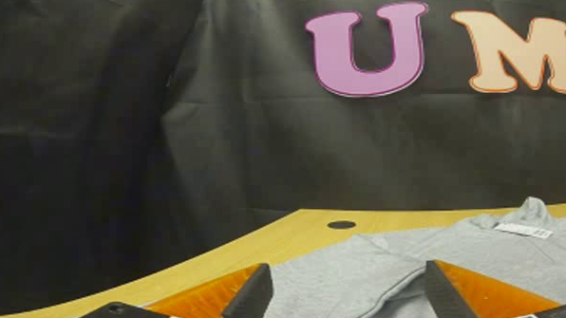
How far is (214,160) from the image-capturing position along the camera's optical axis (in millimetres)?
729

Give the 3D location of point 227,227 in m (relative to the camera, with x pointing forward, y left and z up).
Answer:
(0.737, 0.144, -0.191)

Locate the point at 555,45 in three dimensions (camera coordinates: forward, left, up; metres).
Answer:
(0.459, -0.633, 0.322)

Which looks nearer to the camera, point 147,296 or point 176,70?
point 147,296

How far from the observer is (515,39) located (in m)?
0.501

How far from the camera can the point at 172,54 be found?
2.271ft

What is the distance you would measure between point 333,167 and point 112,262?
569 millimetres

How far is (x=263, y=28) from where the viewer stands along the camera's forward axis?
0.712 meters

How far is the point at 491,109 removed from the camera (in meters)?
0.536

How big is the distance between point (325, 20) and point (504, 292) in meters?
0.718

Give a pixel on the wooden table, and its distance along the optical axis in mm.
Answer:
(276, 238), 481 mm

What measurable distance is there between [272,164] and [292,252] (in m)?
0.351

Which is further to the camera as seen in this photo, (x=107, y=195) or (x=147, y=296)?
(x=107, y=195)

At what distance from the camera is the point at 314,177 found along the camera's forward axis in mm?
696

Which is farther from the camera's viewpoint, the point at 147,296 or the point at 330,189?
the point at 330,189

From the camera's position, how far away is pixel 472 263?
0.244 m

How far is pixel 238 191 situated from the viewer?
0.738 metres

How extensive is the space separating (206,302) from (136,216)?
64.6 centimetres
